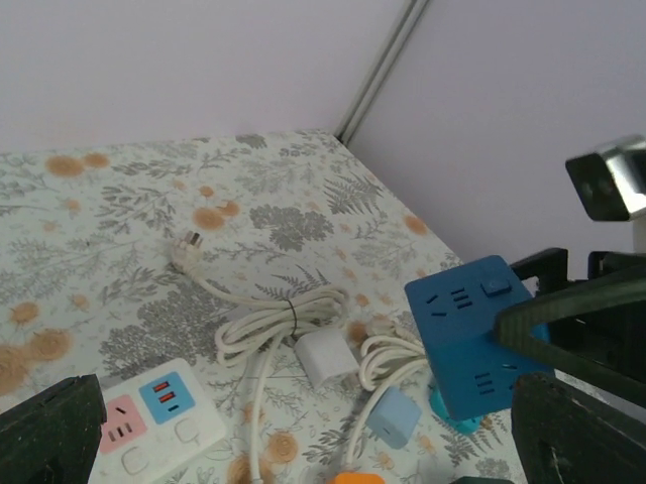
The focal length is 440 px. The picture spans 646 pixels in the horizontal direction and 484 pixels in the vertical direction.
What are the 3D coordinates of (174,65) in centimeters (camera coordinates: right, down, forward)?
(-18.7, -22.2, 53.5)

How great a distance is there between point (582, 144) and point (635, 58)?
0.382ft

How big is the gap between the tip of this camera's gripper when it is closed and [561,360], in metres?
0.159

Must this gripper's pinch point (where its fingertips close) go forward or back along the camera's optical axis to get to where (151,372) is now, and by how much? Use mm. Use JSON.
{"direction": "forward", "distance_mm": 252}

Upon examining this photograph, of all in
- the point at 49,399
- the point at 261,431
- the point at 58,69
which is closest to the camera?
the point at 49,399

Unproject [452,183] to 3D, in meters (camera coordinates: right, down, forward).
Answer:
(0.224, -0.103, 0.774)

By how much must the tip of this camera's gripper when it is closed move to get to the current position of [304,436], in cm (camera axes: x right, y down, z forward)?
(-1.3, 14.5, 30.8)

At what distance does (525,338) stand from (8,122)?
1.739ft

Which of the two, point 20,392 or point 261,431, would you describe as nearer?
point 20,392

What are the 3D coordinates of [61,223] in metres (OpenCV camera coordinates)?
(-0.278, -0.020, 0.444)

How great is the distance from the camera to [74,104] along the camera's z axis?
488 millimetres

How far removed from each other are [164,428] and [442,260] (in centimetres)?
51.4

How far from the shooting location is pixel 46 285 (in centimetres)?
39.0

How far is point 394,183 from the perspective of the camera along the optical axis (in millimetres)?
855

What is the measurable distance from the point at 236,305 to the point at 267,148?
0.338m

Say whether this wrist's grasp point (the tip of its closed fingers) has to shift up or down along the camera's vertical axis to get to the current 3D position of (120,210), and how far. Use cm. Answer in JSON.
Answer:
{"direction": "up", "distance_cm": 7.1}

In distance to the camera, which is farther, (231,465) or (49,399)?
(231,465)

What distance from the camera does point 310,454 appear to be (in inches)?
15.48

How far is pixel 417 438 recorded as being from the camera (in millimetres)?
456

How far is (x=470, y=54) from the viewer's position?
70.7 centimetres

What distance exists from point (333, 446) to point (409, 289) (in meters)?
0.222

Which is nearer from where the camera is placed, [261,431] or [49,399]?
[49,399]

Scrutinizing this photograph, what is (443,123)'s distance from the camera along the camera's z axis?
0.764 m

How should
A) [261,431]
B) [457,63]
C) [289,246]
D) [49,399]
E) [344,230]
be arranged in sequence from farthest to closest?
[457,63], [344,230], [289,246], [261,431], [49,399]

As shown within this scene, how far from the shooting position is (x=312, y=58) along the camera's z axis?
0.689 m

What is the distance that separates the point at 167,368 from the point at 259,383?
0.085 m

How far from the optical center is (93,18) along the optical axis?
433mm
